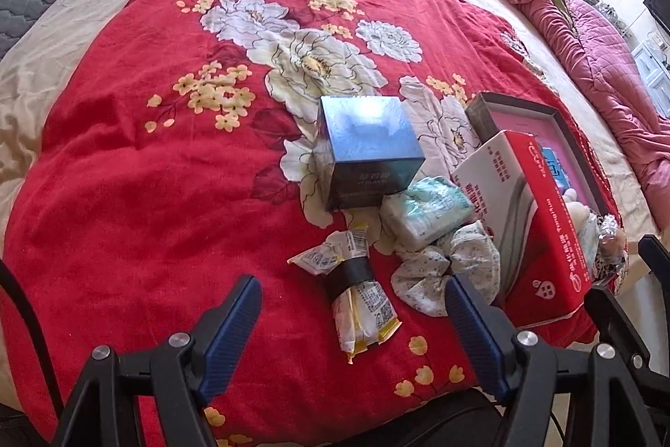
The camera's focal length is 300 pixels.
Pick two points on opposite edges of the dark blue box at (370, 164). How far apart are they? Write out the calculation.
Physical span ≈ 9.9 cm
Opposite edges: (365, 96), (373, 206)
Apparent span = √((373 − 365)² + (206 − 96)²) = 110 px
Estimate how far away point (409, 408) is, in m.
0.20
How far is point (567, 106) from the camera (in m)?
0.55
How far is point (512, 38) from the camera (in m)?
0.60
